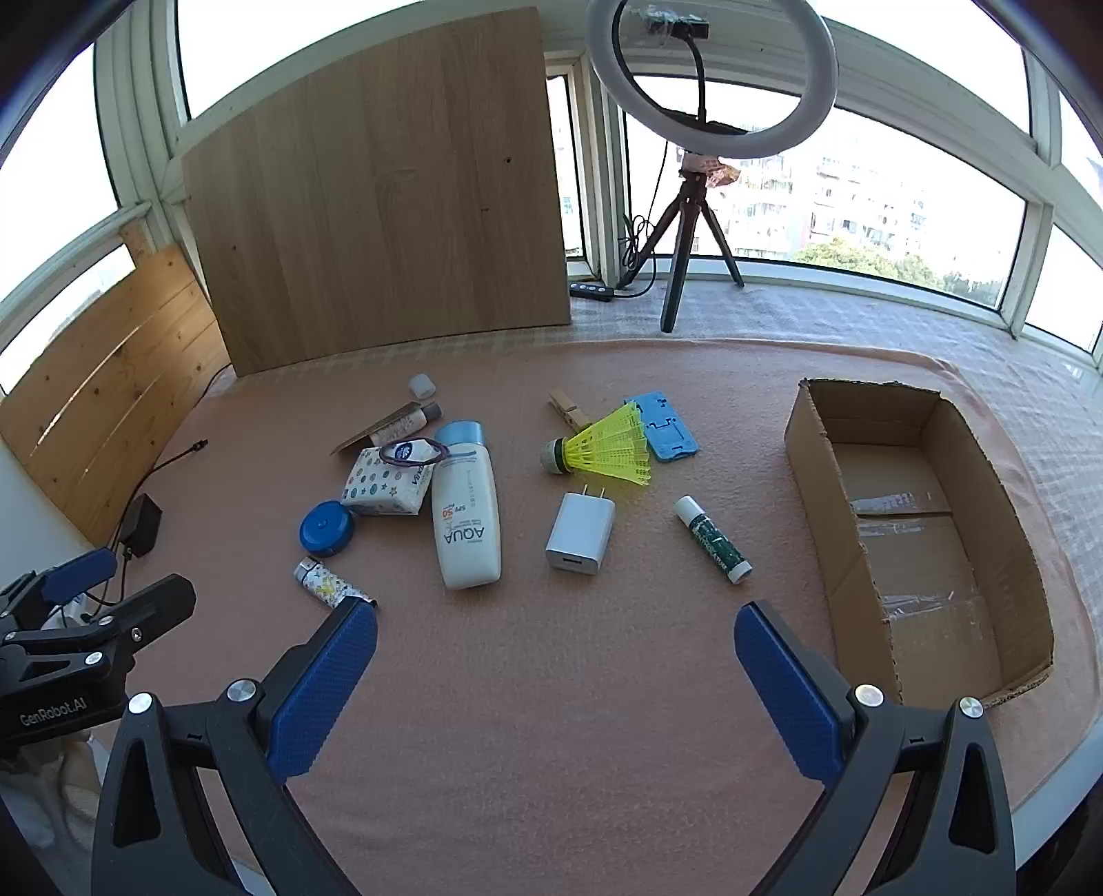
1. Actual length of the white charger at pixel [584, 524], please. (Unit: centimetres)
Roughly 5 centimetres.
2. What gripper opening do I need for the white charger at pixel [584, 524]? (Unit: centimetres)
Roughly 4 centimetres.
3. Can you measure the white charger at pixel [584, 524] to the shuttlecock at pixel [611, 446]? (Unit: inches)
Roughly 2 inches.
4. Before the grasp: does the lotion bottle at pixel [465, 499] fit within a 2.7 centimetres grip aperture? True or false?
False.
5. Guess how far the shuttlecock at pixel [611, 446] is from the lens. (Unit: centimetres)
Roughly 28 centimetres.
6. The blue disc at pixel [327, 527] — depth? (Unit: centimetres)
Roughly 30 centimetres.
